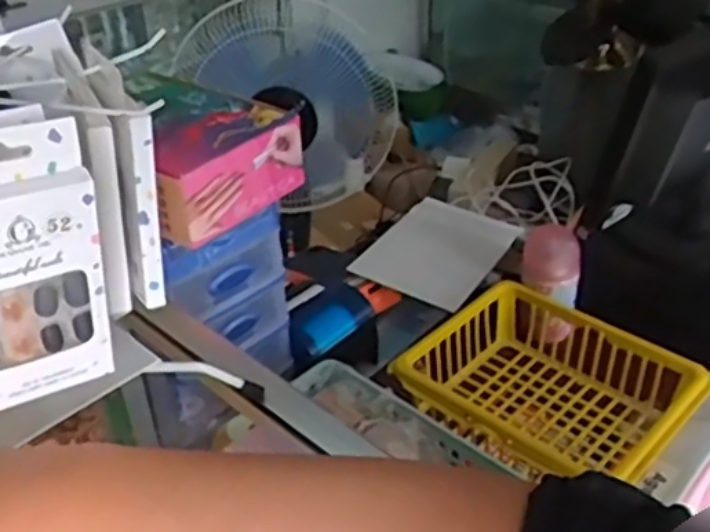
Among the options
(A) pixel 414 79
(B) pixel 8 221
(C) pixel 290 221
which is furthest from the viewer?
(A) pixel 414 79

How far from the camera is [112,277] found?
1.508 feet

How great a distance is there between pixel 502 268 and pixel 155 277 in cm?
63.3

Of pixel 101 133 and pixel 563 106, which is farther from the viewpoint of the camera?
pixel 563 106

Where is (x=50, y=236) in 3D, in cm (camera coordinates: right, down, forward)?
(-13.7, -1.3, 35.8)

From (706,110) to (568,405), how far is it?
326 mm

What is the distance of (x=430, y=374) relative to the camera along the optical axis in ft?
2.759

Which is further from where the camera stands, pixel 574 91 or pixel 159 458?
pixel 574 91

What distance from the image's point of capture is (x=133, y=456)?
0.375 m

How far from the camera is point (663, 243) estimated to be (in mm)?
927

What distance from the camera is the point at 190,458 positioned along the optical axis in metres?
0.382

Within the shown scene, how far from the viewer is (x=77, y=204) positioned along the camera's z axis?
0.359 meters

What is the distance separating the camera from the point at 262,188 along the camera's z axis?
0.681 m

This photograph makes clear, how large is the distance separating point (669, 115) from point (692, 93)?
3.1 cm

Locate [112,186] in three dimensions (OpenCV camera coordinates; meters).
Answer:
(-0.133, -0.043, 0.435)

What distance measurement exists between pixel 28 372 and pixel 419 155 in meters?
2.277

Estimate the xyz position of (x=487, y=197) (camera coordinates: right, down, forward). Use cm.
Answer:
(17.6, -9.1, 105.2)

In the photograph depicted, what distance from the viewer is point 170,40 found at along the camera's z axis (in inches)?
82.06

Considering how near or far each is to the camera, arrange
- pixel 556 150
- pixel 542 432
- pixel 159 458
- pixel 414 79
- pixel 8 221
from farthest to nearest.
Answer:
pixel 414 79
pixel 556 150
pixel 542 432
pixel 159 458
pixel 8 221

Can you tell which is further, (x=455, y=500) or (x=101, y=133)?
(x=101, y=133)

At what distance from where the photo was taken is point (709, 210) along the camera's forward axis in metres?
0.954

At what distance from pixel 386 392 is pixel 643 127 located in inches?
14.57

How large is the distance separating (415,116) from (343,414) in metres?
2.053
